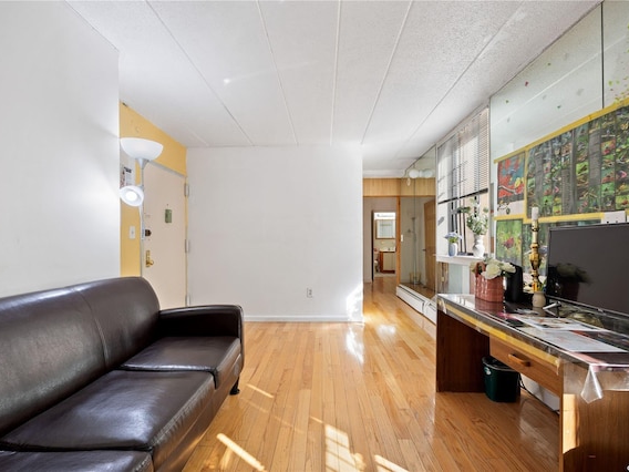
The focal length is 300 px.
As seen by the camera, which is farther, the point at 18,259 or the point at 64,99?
the point at 64,99

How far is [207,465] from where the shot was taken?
1.51 m

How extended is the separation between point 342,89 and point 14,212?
2417mm

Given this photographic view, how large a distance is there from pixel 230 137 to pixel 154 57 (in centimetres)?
172

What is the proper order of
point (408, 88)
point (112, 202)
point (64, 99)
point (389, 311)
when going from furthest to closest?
point (389, 311), point (408, 88), point (112, 202), point (64, 99)

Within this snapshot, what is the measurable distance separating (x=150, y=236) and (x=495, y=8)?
3.44 meters

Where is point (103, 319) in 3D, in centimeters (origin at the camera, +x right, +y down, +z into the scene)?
(-116, 46, 162)

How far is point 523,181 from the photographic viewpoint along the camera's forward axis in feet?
7.75

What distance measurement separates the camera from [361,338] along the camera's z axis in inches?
138

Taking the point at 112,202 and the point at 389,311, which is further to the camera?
the point at 389,311

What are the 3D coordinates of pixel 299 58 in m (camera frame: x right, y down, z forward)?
(-0.11, -1.31, 2.20)

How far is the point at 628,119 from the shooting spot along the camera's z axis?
1559 mm

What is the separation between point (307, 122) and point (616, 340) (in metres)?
3.08

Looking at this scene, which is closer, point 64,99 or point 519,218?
point 64,99

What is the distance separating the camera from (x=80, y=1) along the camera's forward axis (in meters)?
1.67

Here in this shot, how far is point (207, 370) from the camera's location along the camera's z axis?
5.29 ft

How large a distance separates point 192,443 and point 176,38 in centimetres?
235

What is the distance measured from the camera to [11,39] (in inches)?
55.0

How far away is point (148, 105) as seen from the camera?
2950mm

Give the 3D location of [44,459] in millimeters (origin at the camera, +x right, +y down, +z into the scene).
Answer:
(-824, 682, 905)

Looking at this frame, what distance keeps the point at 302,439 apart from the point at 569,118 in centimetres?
258

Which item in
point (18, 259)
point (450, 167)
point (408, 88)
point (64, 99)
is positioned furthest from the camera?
point (450, 167)

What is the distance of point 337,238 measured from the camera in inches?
167
